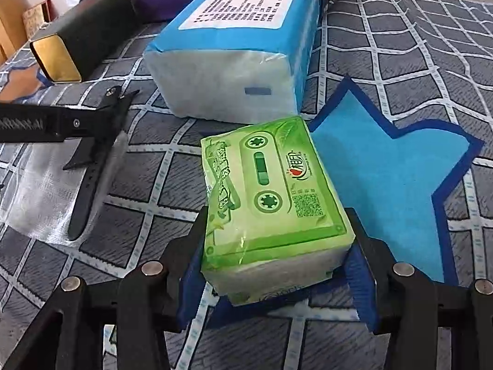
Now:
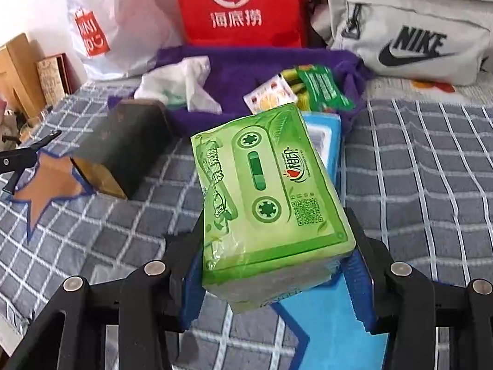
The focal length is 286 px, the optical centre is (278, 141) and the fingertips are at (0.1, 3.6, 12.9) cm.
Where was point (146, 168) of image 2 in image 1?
[107, 52]
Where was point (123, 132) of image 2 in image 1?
[85, 9]
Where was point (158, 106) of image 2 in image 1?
out of view
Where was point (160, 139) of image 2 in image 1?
[125, 20]
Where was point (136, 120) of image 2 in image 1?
[102, 0]
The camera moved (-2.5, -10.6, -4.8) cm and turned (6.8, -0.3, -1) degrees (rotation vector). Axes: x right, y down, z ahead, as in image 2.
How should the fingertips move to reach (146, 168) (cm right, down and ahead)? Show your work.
In image 1: (107, 52)
Lens distortion: too large to triangulate
Depth by eye ≈ 32.3 cm
Right of the camera ≈ -16.2 cm
Down from the camera ≈ 3.3 cm
From the fingertips = (right, down, depth) − fingertips = (-16.2, 3.3, 32.3) − (0.1, 3.6, 12.9) = (-16.3, -0.3, 19.4) cm
Is that point where the fingertips would close? no
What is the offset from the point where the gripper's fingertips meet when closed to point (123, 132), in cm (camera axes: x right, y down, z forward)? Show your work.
In image 1: (85, 9)
Lens distortion: too large to triangulate
Depth by eye ≈ 29.4 cm
Right of the camera ≈ -17.7 cm
Down from the camera ≈ -1.0 cm
From the fingertips = (right, down, depth) − fingertips = (-17.7, -1.0, 29.4) − (0.1, 3.6, 12.9) = (-17.8, -4.6, 16.5) cm
Is that point where the fingertips would close? no
